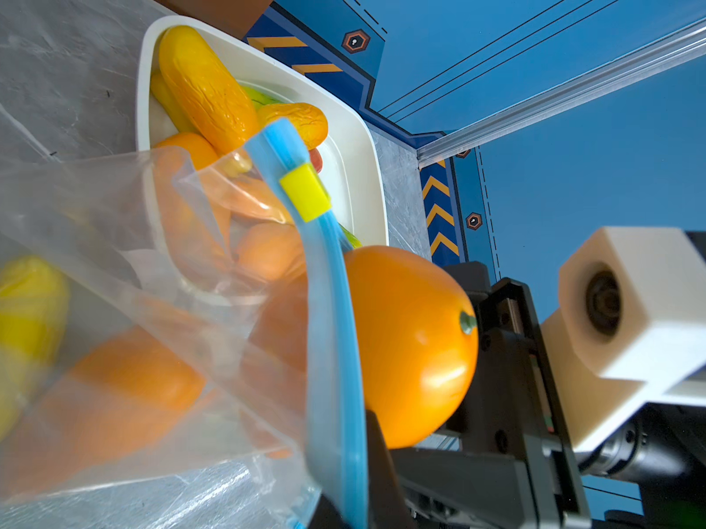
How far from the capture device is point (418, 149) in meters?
0.876

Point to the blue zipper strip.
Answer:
[332, 320]

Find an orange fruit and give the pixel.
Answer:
(132, 380)

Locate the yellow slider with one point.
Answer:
(304, 192)

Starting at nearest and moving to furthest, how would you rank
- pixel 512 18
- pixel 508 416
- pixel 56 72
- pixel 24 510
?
pixel 508 416, pixel 24 510, pixel 56 72, pixel 512 18

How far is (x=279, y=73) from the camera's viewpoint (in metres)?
0.389

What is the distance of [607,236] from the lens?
83 mm

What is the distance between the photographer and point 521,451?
0.108 m

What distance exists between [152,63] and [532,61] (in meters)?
0.646

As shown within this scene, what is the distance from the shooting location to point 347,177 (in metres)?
0.555

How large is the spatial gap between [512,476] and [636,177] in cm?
77.3

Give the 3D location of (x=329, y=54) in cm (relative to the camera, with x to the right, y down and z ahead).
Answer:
(-3.9, -33.3, 49.7)

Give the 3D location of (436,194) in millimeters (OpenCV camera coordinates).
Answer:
(255, -202, 894)

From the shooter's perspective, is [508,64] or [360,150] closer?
[360,150]

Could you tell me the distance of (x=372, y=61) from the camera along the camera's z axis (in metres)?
0.523

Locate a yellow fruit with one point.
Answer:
(17,320)

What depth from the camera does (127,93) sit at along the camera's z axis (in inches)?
12.69

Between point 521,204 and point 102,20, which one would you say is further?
point 521,204

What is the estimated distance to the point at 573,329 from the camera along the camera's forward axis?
9.8 centimetres

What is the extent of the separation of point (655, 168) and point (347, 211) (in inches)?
25.11

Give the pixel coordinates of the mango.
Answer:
[405,342]

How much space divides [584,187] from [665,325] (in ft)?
2.530
